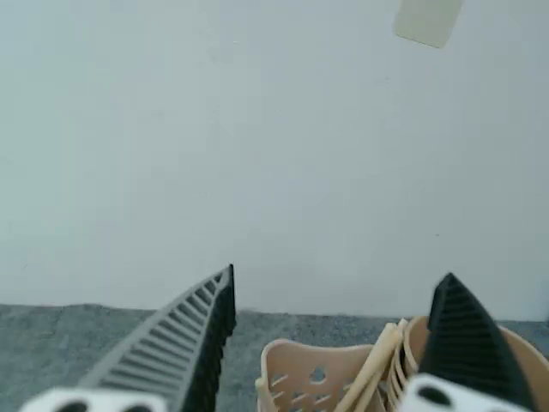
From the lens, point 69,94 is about 14.6 inches away.
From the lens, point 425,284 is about 20.1 inches away.
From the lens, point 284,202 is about 17.4 inches away.
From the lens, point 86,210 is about 17.1 inches away.
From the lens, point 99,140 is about 15.6 inches away.
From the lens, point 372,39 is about 14.2 inches away.
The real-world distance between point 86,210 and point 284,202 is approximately 8.7 inches.
